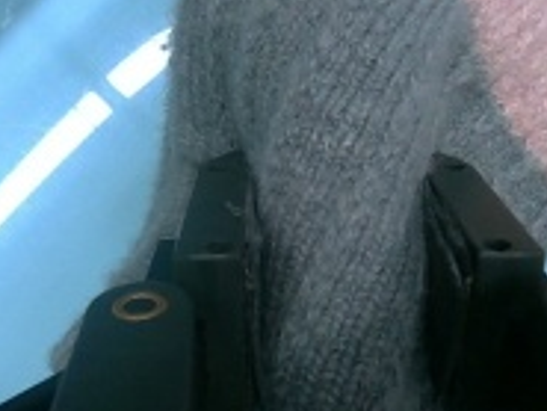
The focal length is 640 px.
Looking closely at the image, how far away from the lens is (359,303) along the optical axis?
8.7 cm

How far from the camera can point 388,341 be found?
0.09m

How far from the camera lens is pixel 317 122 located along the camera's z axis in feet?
0.31

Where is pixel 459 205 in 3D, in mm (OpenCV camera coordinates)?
(26, 0, 89)

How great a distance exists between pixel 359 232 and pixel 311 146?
0.56 inches

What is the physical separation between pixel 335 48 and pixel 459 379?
0.05 meters

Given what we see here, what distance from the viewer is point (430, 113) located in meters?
0.10

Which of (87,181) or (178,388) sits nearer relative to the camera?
(178,388)

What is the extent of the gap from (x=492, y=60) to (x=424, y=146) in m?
0.02

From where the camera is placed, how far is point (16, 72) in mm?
179

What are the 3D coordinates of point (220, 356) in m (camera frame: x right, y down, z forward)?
(-0.007, 0.019, 0.081)

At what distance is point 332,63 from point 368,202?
22 mm

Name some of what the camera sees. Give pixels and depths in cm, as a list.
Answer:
- grey-and-pink knitted sock (403, 116): 9.5 cm

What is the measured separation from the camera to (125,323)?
7.2 cm

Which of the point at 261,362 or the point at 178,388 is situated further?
the point at 261,362

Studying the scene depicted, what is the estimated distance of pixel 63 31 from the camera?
0.18 meters

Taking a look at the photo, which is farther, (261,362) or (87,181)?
(87,181)

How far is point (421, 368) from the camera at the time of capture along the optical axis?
0.09 meters
